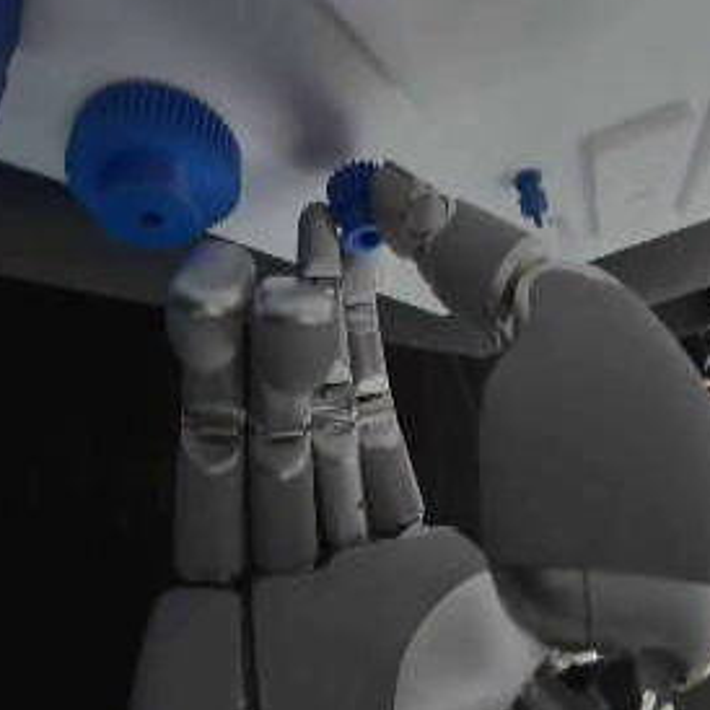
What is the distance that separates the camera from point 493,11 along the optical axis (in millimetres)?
66

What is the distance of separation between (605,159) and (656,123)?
2.7 cm

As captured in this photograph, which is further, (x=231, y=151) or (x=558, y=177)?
(x=558, y=177)

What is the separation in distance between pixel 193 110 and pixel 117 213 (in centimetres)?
3.6

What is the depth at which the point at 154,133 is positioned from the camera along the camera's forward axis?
0.08 m

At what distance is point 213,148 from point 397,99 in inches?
2.29

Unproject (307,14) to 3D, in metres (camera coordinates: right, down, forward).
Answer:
(-0.015, -0.067, 0.071)

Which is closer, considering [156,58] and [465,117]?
[156,58]

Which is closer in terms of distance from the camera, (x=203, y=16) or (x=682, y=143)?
(x=203, y=16)

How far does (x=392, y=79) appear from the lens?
3.50 inches

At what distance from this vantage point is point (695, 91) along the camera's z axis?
76 millimetres

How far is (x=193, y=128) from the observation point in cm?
8.8

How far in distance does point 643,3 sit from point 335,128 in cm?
10.1

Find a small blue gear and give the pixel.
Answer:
(353, 200)

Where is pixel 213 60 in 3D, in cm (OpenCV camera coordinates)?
(-4.1, -6.2, 7.9)

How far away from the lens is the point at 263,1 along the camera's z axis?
2.62 inches

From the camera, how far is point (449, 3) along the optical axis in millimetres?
64

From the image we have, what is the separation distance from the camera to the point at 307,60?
0.08 metres
